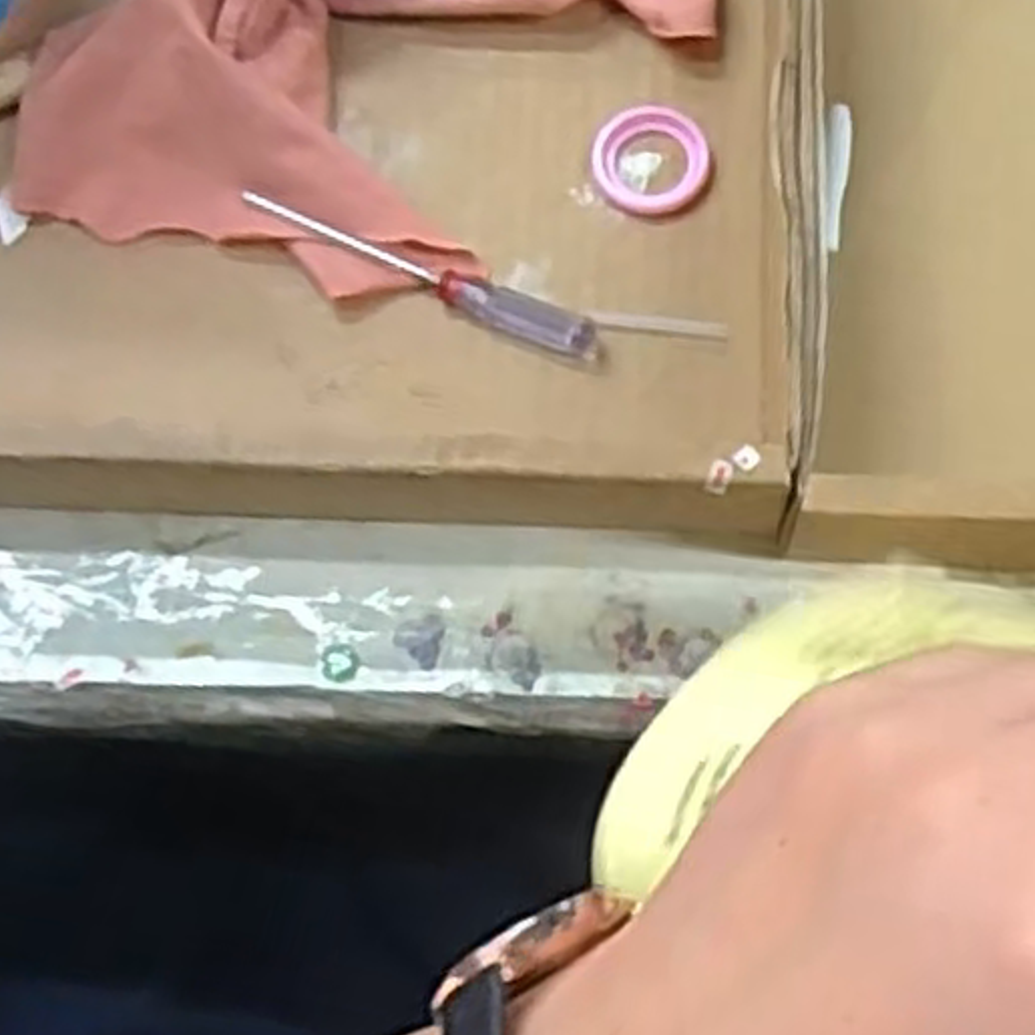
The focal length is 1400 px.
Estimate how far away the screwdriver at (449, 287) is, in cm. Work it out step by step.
Edge pixels: (244, 204), (600, 347)
Actual span across the line of sight ≈ 12.0 cm
Apparent span = √((600 − 244)² + (347 − 204)²) = 384 px
Distance from the camera = focal length × actual span ÷ apparent span = 1400 × 12.0 ÷ 384 = 43.8 cm
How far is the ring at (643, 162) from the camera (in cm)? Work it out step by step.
Edge pixels: (588, 162), (714, 162)
Actual span across the line of sight ≈ 4.1 cm
Apparent span = 714 − 588 = 126 px
Distance from the camera = focal length × actual span ÷ apparent span = 1400 × 4.1 ÷ 126 = 45.6 cm
